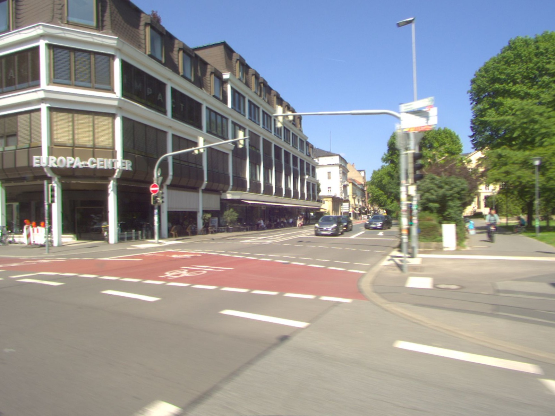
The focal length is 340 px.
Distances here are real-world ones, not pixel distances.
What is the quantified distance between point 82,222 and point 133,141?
21.3 feet

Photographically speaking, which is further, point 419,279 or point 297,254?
point 297,254

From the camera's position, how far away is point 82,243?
19.3 m

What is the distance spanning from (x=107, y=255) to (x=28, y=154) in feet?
31.5

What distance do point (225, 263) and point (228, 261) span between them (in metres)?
0.66

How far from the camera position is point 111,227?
19.9m

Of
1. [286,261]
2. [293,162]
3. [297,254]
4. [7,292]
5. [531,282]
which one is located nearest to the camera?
[7,292]

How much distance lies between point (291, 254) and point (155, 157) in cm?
1378

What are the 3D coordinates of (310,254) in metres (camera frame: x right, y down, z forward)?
(1.32, 1.80, 13.72)

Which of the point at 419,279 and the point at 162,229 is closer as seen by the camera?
the point at 419,279

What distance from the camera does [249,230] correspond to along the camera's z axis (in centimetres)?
3567

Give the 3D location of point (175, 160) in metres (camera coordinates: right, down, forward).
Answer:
(-7.47, -3.34, 24.88)

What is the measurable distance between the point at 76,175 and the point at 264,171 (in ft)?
81.8

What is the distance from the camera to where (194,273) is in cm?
897

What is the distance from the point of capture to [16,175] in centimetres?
1924

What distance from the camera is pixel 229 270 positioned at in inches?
379

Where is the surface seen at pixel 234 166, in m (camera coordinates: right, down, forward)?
(-4.30, -4.01, 34.01)

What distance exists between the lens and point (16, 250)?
16.4 m

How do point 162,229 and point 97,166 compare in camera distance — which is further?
point 162,229

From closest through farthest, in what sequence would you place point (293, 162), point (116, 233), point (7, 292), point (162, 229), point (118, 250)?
point (7, 292)
point (118, 250)
point (116, 233)
point (162, 229)
point (293, 162)

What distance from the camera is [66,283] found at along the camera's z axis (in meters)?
7.49

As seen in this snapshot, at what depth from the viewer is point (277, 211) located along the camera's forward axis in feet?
158

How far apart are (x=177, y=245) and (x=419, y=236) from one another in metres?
12.8
